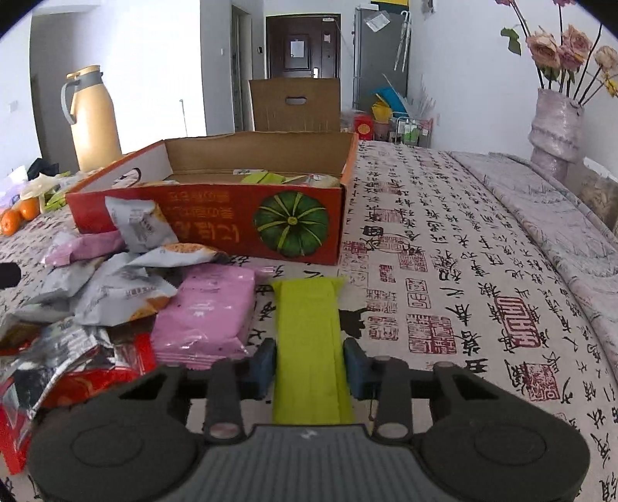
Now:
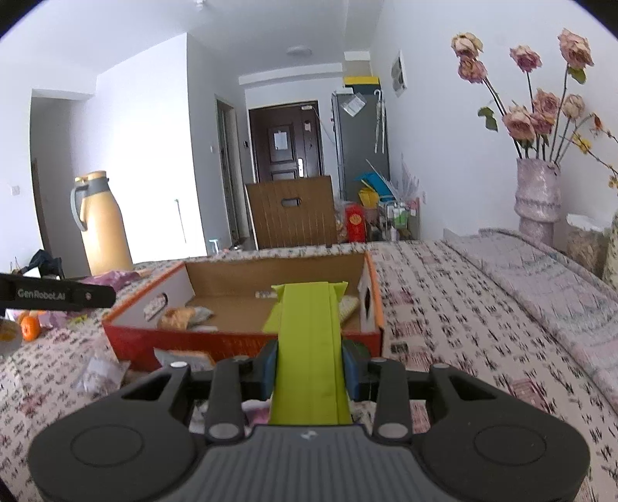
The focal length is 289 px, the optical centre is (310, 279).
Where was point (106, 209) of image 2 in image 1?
[98, 101]
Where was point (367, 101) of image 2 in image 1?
[393, 20]
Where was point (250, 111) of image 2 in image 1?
[267, 18]
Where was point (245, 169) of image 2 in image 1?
[257, 74]
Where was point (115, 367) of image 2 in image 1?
[75, 237]
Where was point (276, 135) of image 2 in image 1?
[293, 43]
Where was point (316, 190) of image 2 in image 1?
[323, 91]
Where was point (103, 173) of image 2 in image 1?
[97, 67]
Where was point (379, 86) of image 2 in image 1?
[407, 7]
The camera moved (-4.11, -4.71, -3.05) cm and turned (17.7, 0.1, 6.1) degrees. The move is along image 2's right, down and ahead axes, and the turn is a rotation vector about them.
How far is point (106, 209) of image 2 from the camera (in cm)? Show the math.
Same point in image 1: (98, 101)
Lens distortion: too large to triangulate
Depth by eye ≈ 62.2 cm
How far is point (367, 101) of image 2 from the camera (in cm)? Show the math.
Same point in image 1: (393, 20)
Lens distortion: too large to triangulate
Depth by eye ≈ 261.0 cm
